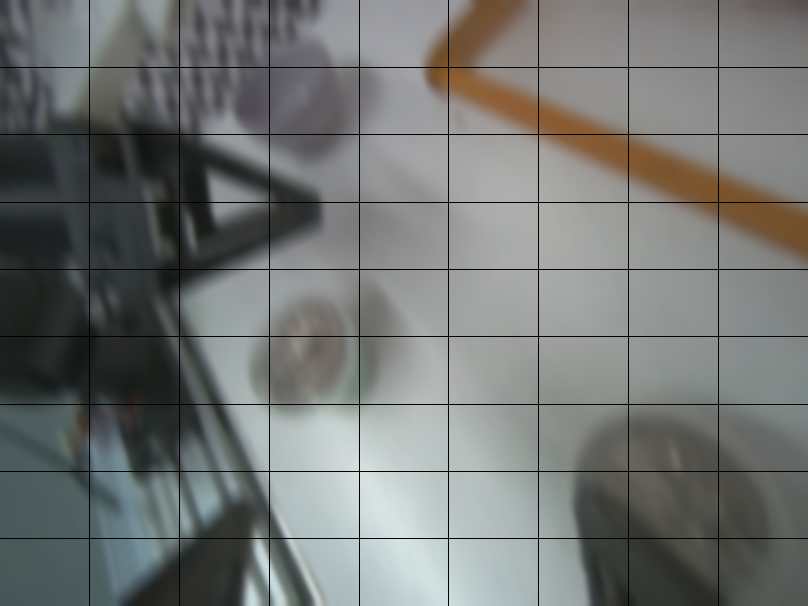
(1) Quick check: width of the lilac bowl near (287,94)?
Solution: The lilac bowl near (287,94): about 10.5 cm.
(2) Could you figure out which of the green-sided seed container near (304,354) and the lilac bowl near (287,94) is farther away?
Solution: The lilac bowl, by depth.
